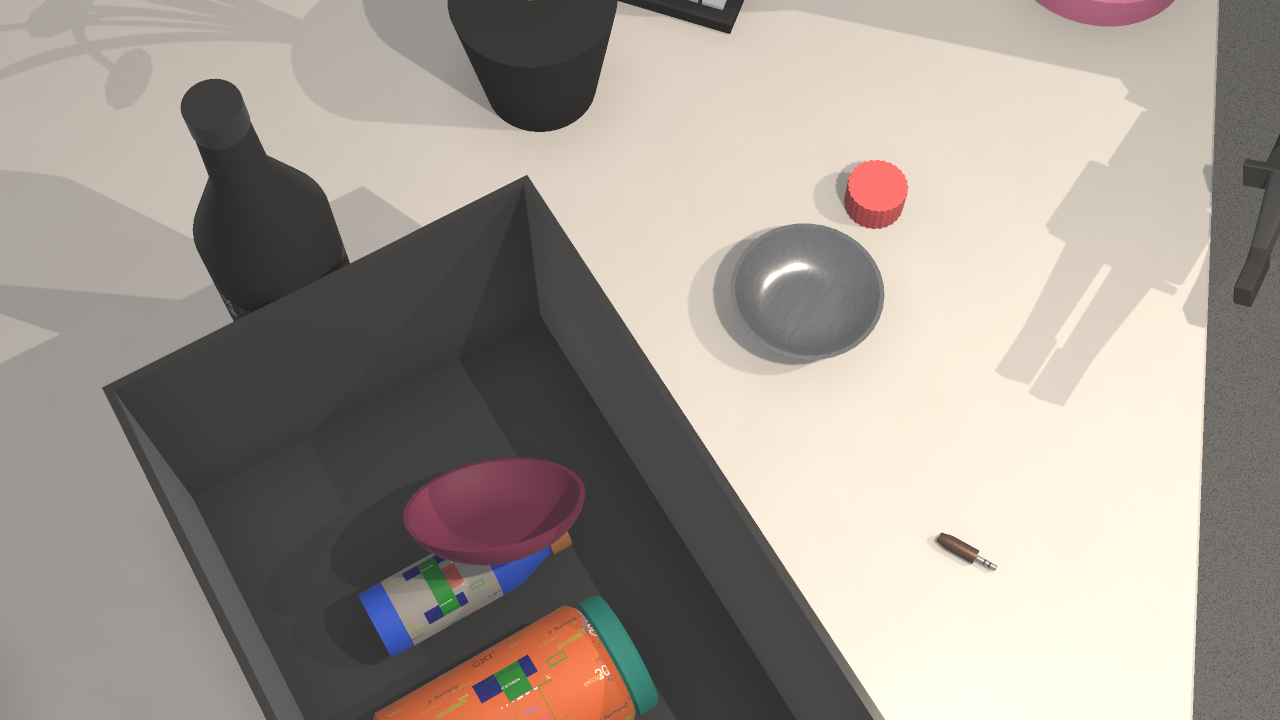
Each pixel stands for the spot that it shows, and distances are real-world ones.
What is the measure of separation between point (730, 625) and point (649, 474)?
0.342 ft

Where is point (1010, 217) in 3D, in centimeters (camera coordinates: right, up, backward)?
(25.3, 9.7, -109.9)

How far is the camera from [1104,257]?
1.09 metres

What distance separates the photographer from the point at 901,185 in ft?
3.55

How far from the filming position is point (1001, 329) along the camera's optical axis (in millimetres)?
1064

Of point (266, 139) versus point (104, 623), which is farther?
point (266, 139)

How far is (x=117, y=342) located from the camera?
3.476 feet

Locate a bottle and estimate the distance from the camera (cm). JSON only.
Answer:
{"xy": [442, 594], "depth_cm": 94.2}

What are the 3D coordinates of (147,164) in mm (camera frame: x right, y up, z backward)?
(-342, 136, -1117)

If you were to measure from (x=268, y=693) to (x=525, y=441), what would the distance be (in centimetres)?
27.0

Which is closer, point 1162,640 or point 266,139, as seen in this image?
point 1162,640

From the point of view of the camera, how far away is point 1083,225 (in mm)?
1097

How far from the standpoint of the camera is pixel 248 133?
797 millimetres

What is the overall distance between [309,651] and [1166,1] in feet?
2.45

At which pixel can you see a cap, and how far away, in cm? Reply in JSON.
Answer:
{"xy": [875, 194], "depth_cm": 108.0}

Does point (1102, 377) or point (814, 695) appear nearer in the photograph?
point (814, 695)

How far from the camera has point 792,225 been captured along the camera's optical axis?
106.5 cm

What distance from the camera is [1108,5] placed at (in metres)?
1.14

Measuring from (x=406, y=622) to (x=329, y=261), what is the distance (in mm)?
215
